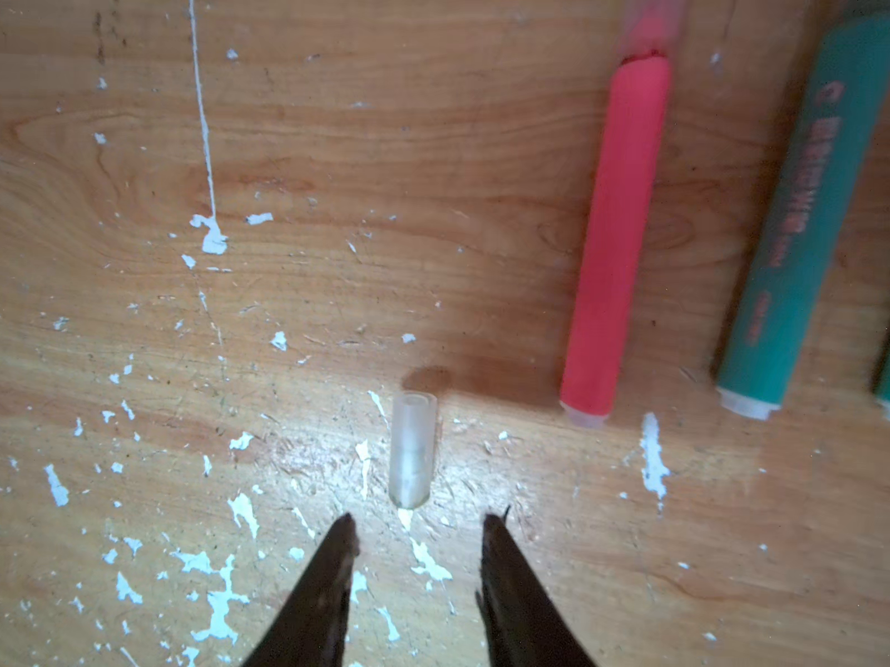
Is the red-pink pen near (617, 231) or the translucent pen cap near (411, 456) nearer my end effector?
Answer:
Checking the red-pink pen near (617, 231) against the translucent pen cap near (411, 456), the one nearer my gripper is the translucent pen cap.
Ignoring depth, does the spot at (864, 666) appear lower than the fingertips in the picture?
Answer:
Yes.
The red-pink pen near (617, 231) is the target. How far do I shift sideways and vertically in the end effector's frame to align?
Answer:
Aligning the claw with the red-pink pen near (617, 231) in the gripper's frame takes 5.9 cm right and 6.1 cm up.
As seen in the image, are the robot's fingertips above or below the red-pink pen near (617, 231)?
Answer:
The robot's fingertips appear below the red-pink pen near (617, 231) in the image.
